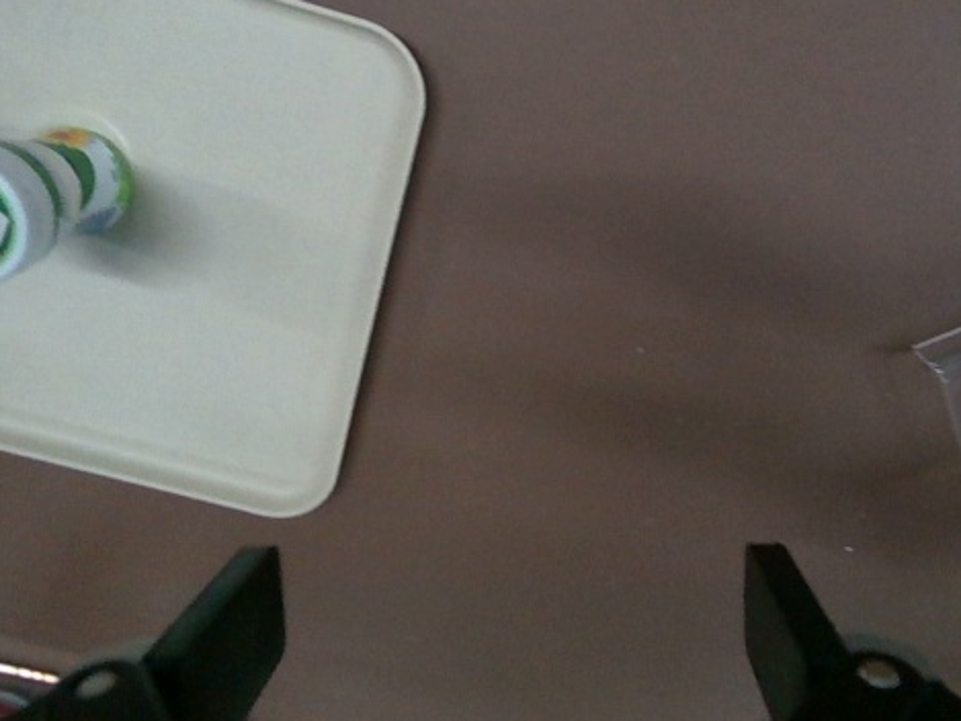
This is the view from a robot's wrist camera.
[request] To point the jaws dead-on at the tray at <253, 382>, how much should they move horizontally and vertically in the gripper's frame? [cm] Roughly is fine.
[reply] Left: 16 centimeters and down: 3 centimeters
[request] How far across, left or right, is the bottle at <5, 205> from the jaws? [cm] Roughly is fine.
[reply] Left: 21 centimeters
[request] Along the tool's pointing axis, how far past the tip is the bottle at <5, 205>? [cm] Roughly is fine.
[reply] 16 centimeters
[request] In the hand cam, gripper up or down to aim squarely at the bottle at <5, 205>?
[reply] Up
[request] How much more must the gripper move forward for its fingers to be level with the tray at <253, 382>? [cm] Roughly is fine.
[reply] 26 centimeters
